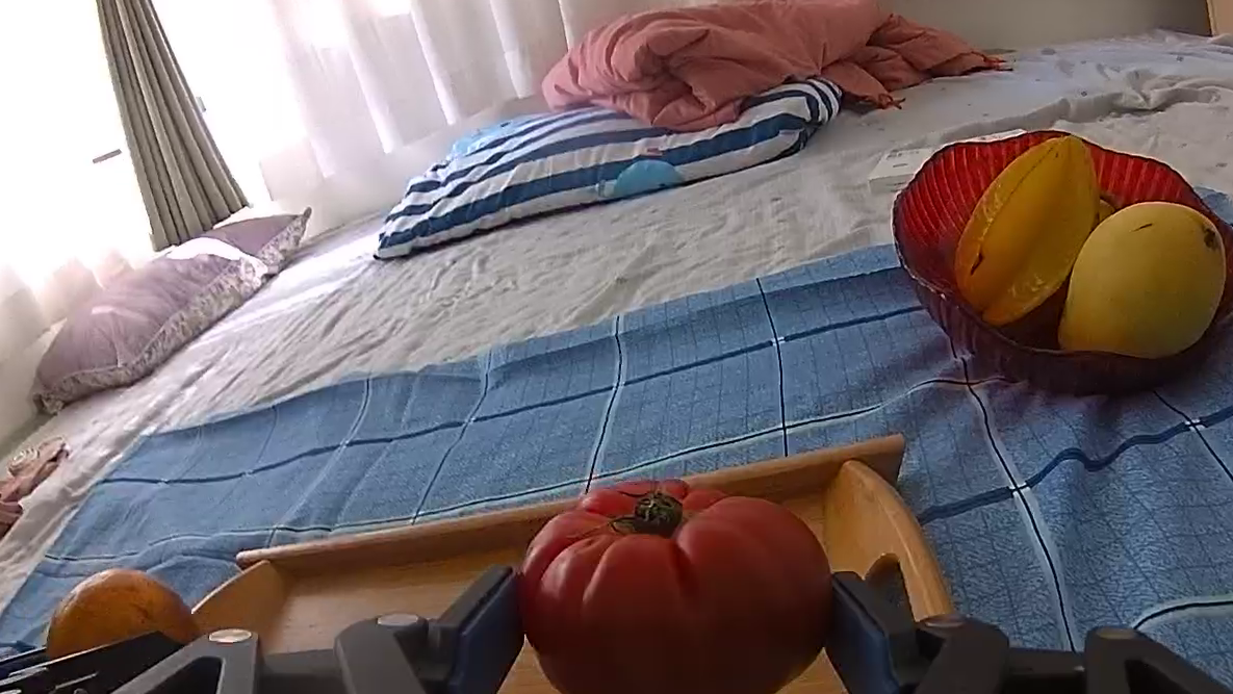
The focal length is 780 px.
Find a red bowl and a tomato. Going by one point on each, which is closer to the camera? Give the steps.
Red bowl: at (933, 208), depth ≈ 46.4 cm
Tomato: at (673, 602), depth ≈ 11.9 cm
Comparison: 11.9 < 46.4
Closer: tomato
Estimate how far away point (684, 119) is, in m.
1.033
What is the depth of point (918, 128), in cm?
98.7
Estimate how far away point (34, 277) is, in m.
1.134
